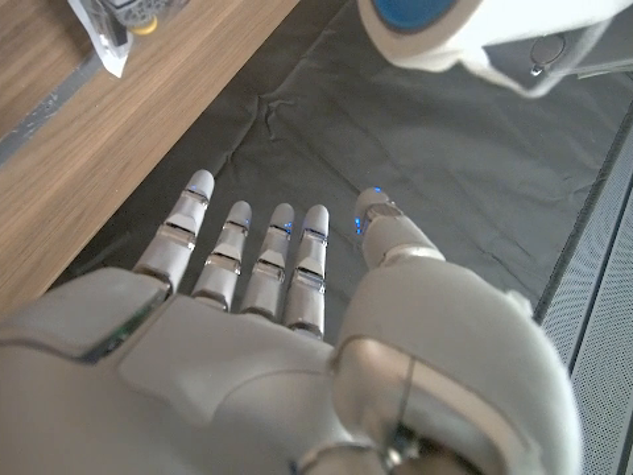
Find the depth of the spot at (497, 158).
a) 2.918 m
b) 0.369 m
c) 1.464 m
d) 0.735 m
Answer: d
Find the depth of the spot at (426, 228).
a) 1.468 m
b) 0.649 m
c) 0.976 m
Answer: b
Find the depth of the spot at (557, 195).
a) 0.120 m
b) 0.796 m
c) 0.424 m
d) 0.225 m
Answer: b
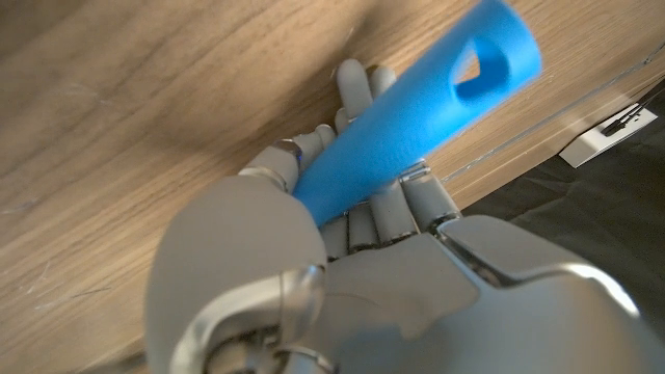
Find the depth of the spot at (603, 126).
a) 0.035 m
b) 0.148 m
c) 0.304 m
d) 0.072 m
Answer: c
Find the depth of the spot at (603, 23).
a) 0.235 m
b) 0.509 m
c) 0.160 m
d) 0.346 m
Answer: c
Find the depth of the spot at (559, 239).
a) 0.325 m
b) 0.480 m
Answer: b
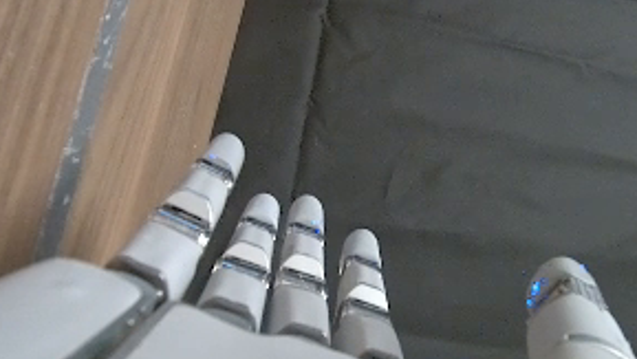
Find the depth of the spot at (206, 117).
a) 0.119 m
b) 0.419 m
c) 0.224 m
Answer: b
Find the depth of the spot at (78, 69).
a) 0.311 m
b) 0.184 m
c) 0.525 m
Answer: b
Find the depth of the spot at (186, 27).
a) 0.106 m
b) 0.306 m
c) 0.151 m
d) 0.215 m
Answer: b
